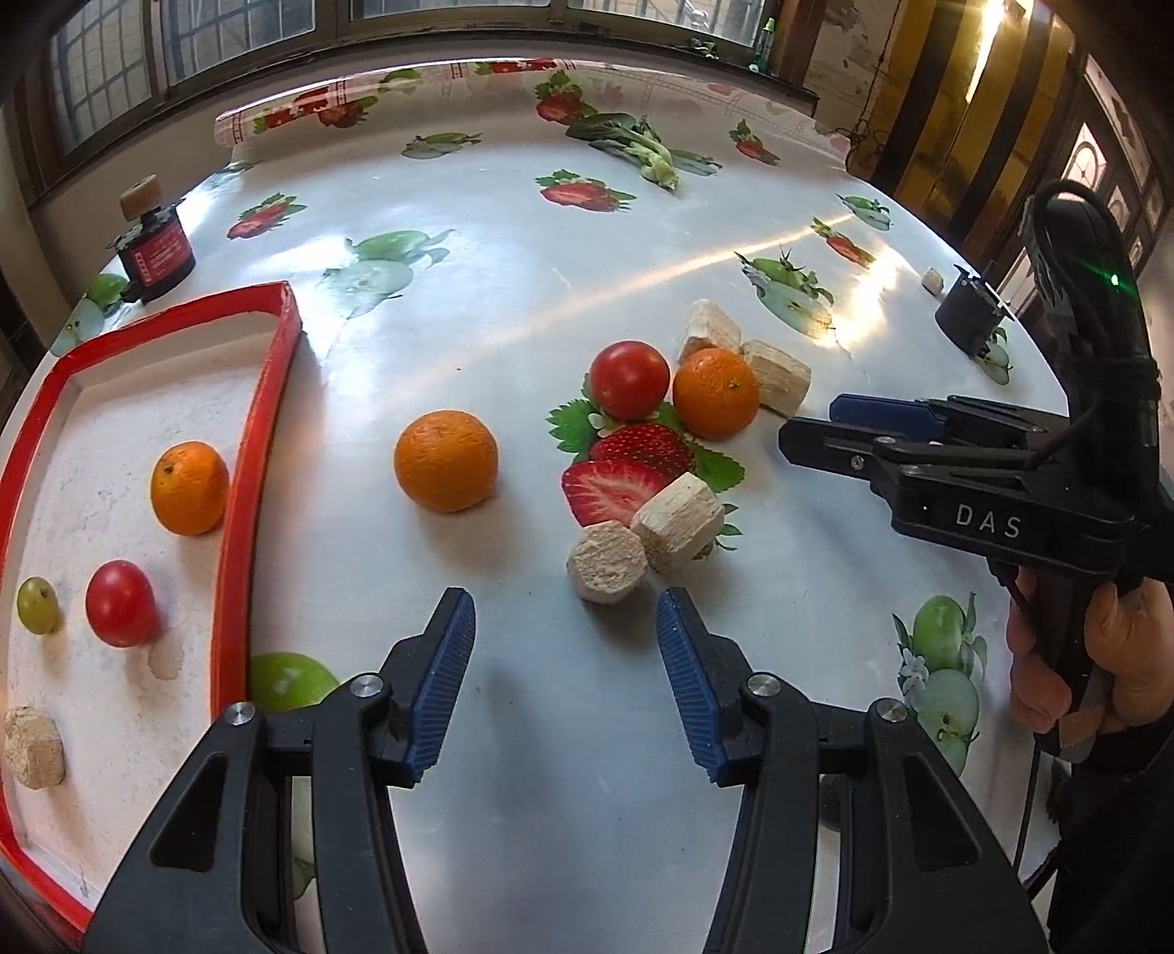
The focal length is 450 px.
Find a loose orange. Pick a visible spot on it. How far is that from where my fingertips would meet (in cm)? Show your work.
Where the fingertips would meet: pixel (563, 599), depth ≈ 13.1 cm
Loose orange: pixel (446, 470), depth ≈ 13.8 cm
Ahead = object depth − fingertip depth = 13.8 − 13.1 = 0.7 cm
Right of the fingertips ≈ -3.6 cm
Down from the fingertips ≈ -3.8 cm
Distance = √(ahead² + right² + down²) = √(0.7² + (-3.6)² + (-3.8)²) = 5.3 cm
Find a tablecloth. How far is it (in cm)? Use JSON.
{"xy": [513, 241], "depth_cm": 25.2}
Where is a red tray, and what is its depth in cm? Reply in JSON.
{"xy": [252, 447], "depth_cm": 13.3}
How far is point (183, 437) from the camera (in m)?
0.155
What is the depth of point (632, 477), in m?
0.172
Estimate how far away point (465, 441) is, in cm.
14.0
